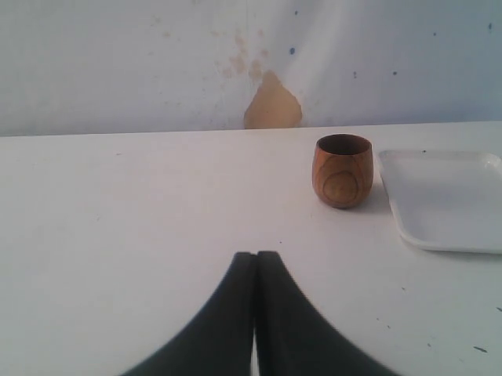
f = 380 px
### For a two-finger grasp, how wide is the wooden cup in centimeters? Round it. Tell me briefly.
6 centimetres, roughly.

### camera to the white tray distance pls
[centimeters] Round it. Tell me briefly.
It's roughly 43 centimetres from the lens.

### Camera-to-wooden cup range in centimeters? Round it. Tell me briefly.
I'd estimate 39 centimetres.

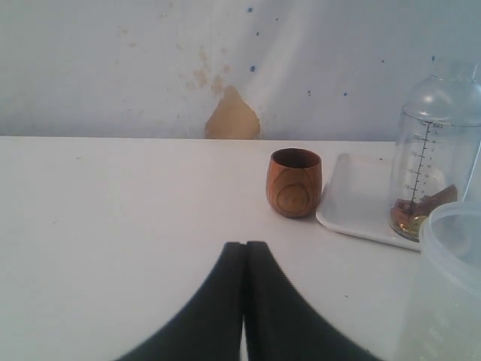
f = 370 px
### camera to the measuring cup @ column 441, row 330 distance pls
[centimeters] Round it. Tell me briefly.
It's roughly 21 centimetres from the lens.

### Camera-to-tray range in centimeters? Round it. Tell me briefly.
I'd estimate 44 centimetres.

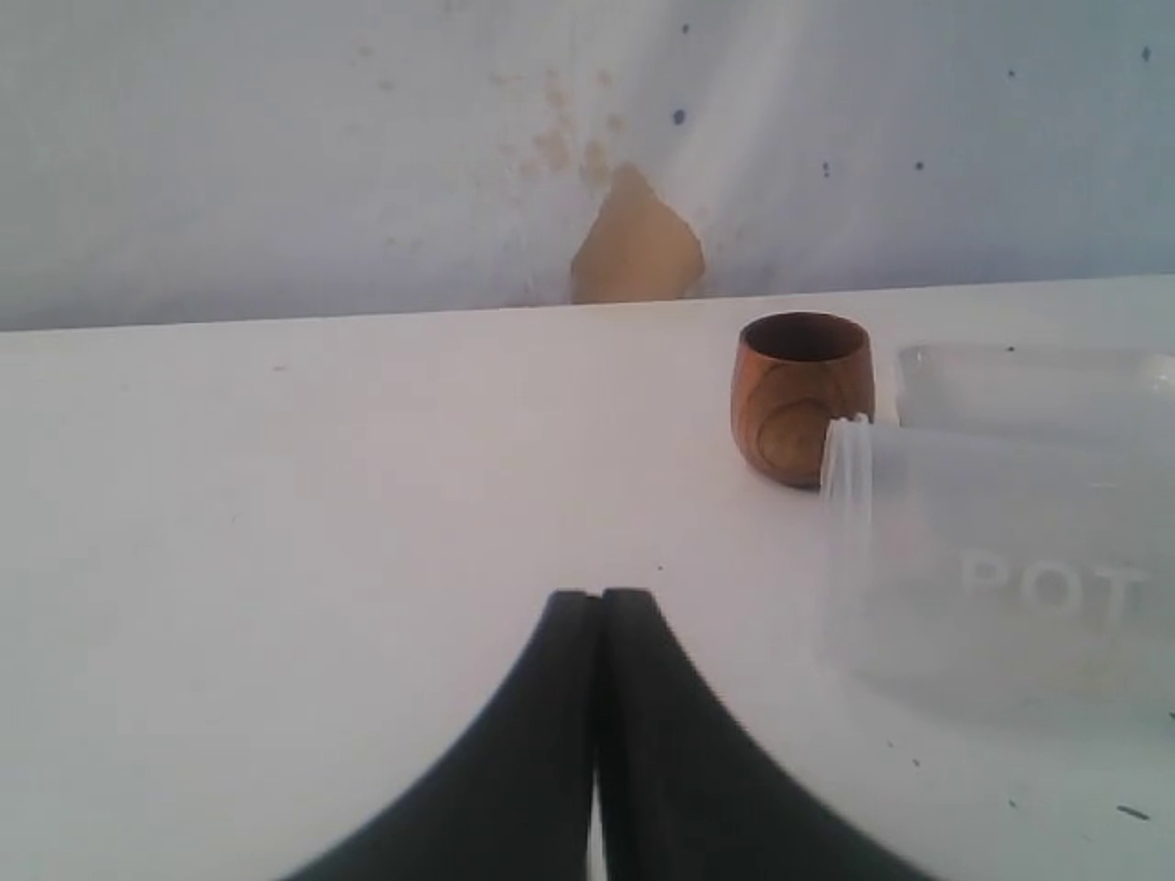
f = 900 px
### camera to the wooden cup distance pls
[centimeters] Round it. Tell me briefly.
It's roughly 43 centimetres from the lens.

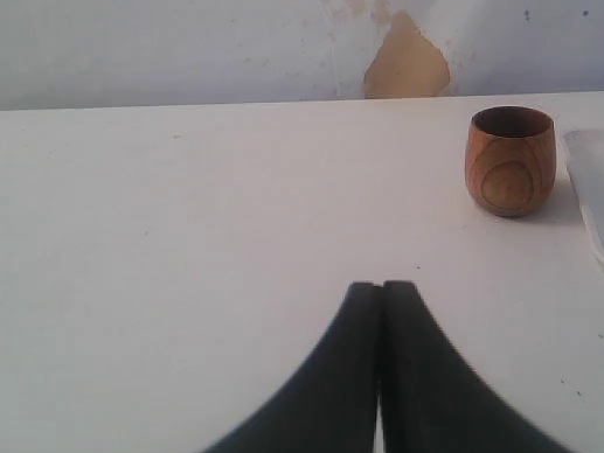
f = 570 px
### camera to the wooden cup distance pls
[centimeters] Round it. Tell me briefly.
It's roughly 39 centimetres from the lens.

